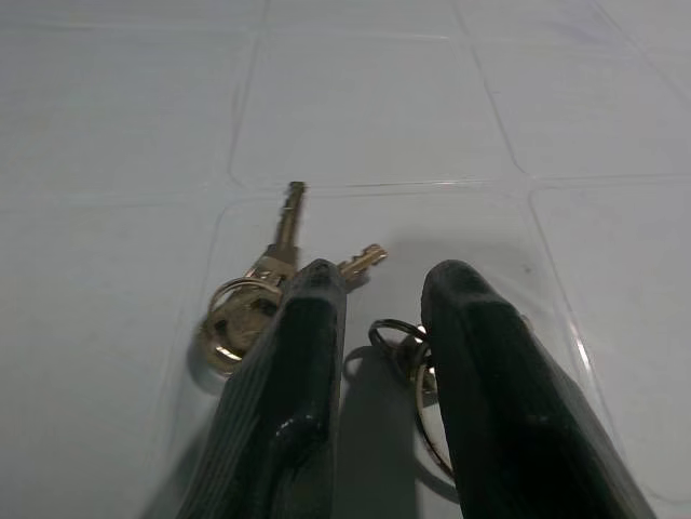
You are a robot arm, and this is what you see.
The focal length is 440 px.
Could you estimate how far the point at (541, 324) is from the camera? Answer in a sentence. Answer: The camera is separated from the point at (541, 324) by 12.3 cm.
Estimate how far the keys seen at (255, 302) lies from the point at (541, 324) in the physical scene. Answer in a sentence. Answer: Going straight from the point at (541, 324) to the keys seen at (255, 302) covers 8.0 cm.
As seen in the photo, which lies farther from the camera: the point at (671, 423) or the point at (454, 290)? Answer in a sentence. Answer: Between the point at (671, 423) and the point at (454, 290), the one lying at greater depth is the point at (671, 423).
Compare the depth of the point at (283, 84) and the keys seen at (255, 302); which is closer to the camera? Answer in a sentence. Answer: Looking at the point at (283, 84) and the keys seen at (255, 302), the camera sits closer to the keys seen at (255, 302).
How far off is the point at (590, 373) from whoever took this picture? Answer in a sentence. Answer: The point at (590, 373) appears at a camera distance of 11.5 cm.
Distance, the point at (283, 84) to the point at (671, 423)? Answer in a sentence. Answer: The distance separating the point at (283, 84) and the point at (671, 423) is roughly 17.4 cm.
